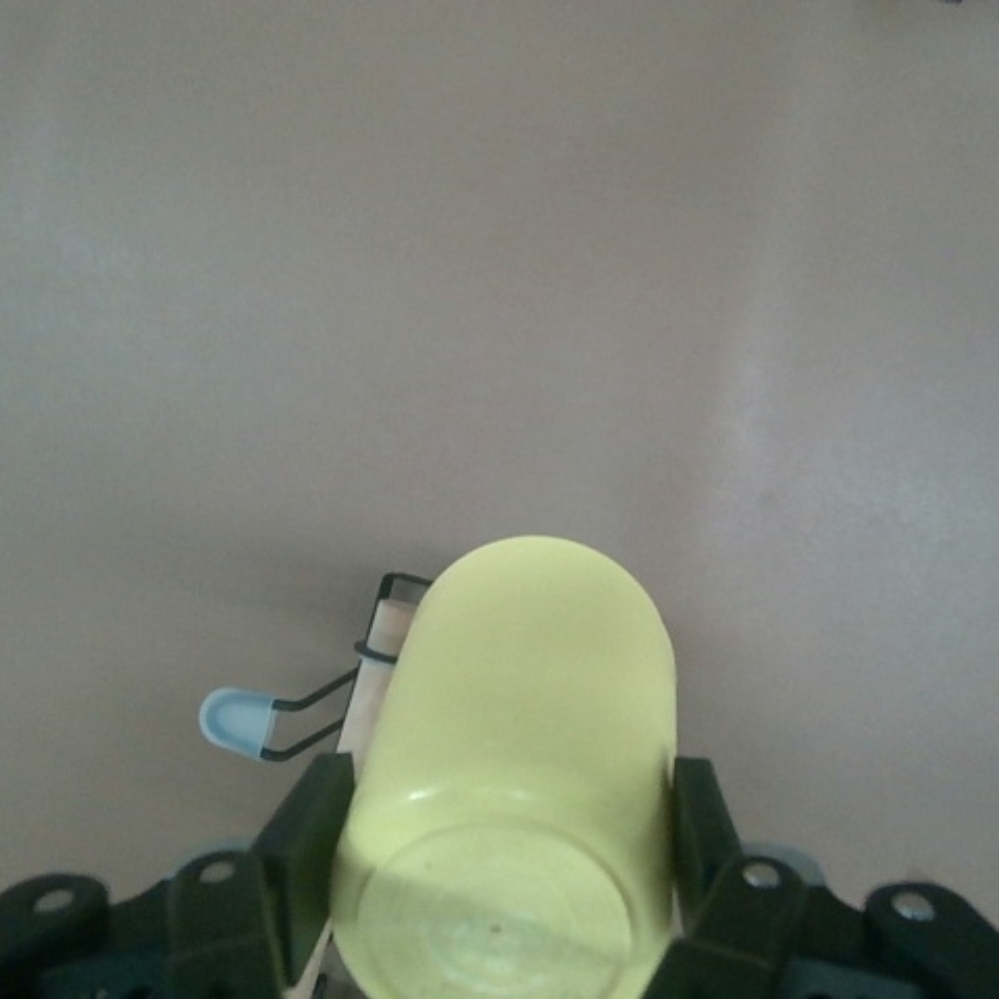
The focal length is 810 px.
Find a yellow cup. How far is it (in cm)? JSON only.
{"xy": [504, 864], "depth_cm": 12.4}
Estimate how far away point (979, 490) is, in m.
0.38
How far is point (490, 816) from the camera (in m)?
0.12
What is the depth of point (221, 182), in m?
0.44
